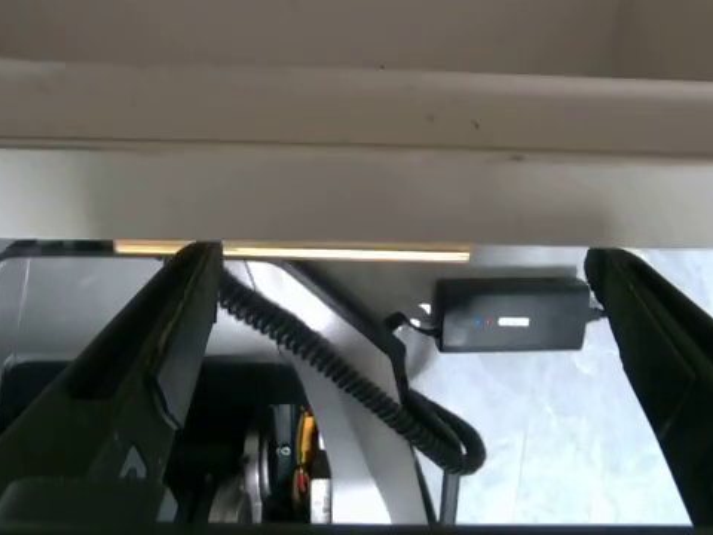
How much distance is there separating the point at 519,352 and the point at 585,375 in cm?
11.4

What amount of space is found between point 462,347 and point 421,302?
84 millimetres

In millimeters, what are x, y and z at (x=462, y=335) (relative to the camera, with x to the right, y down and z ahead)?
(144, 92, 654)

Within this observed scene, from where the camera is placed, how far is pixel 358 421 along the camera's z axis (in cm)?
45.0

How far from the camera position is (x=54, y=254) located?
395mm

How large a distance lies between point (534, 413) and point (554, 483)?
150mm

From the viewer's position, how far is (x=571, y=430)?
750 mm

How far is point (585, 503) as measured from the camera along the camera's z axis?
809 millimetres

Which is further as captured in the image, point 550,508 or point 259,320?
point 550,508

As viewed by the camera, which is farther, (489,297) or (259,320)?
(489,297)

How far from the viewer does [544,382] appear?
28.28 inches

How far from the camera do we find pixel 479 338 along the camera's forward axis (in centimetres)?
65.5

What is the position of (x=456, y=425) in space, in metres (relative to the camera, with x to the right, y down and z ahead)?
(0.110, 0.174, 0.528)

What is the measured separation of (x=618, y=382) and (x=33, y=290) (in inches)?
29.55

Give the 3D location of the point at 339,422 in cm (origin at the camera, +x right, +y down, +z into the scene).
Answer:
(-1.6, 14.4, 44.8)

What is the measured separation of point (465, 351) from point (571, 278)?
18.1cm

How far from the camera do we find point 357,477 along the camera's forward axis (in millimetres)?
470

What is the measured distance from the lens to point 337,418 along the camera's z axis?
446 millimetres

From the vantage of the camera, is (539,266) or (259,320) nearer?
(259,320)

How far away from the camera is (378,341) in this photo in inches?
17.40

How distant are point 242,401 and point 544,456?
545 millimetres
